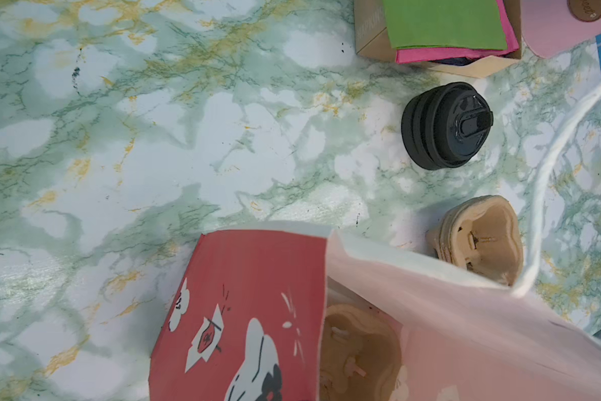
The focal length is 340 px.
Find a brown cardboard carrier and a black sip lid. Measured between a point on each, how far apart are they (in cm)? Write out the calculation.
Brown cardboard carrier: pixel (373, 45), depth ≈ 36.6 cm
Black sip lid: pixel (448, 117), depth ≈ 36.3 cm
Offset across the image ≈ 10.7 cm
Depth offset = 36.6 − 36.3 = 0.3 cm
Total distance = √(offset across the image² + depth offset²) = √(10.7² + 0.3²) = 10.7 cm
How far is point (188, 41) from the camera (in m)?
0.31
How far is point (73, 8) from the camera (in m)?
0.28
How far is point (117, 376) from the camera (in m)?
0.28
